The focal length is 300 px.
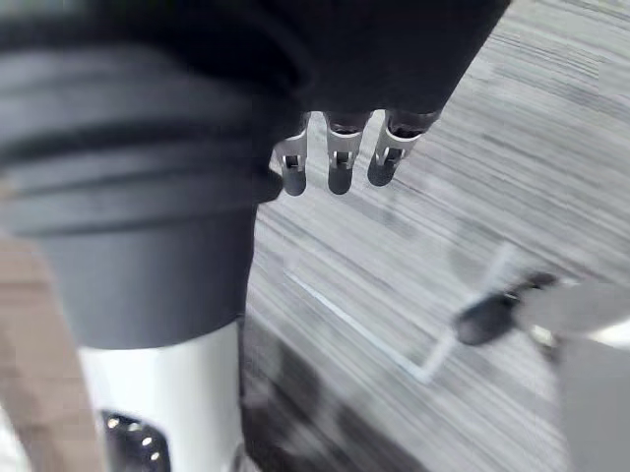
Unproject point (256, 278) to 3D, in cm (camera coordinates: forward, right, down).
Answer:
(70.8, -12.1, 7.5)

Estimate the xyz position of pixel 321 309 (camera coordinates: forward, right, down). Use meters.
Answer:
(0.625, 0.030, 0.131)

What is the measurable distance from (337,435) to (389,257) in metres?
0.358

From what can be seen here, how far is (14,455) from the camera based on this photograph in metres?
0.318

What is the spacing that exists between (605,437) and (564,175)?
45.1cm

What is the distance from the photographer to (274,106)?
0.054m

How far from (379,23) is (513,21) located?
70.5 cm

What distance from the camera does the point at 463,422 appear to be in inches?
19.44

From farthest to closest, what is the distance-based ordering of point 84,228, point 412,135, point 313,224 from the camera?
1. point 313,224
2. point 412,135
3. point 84,228

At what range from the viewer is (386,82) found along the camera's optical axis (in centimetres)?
8.4

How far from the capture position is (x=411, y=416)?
1.718ft

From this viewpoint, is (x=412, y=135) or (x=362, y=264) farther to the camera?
(x=362, y=264)

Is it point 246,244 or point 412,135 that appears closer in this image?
point 246,244

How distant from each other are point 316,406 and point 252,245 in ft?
2.038

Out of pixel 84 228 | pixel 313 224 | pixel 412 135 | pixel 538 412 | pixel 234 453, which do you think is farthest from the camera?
pixel 313 224

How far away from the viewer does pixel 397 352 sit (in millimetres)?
549

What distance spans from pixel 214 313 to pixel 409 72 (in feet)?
0.263

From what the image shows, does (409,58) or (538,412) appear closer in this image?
(409,58)

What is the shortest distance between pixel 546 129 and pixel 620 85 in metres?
0.125

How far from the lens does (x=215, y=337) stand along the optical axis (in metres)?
0.062

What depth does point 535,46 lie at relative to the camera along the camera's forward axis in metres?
0.520

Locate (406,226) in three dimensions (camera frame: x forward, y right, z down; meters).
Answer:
(0.570, 0.190, -0.040)

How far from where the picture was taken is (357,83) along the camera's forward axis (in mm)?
82
